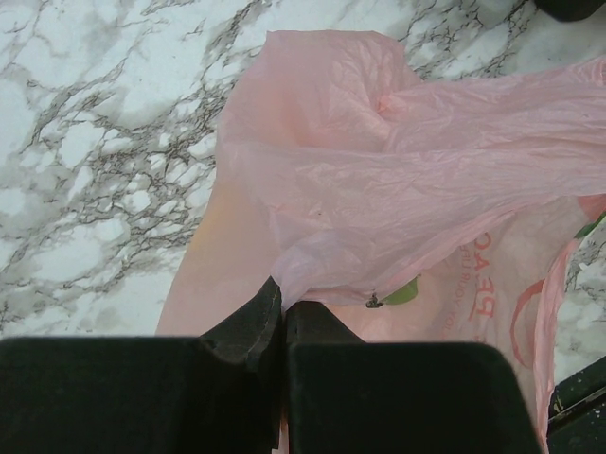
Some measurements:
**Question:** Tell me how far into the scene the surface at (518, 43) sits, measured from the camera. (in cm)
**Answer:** approx. 35.1 cm

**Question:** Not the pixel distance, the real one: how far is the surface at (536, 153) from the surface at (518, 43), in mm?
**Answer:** approx. 256 mm

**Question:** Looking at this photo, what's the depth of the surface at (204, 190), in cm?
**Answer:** approx. 37.6 cm

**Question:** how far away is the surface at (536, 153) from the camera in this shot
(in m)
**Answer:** approx. 0.165 m

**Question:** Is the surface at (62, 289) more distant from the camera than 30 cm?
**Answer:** yes

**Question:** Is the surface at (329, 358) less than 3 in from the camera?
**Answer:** yes

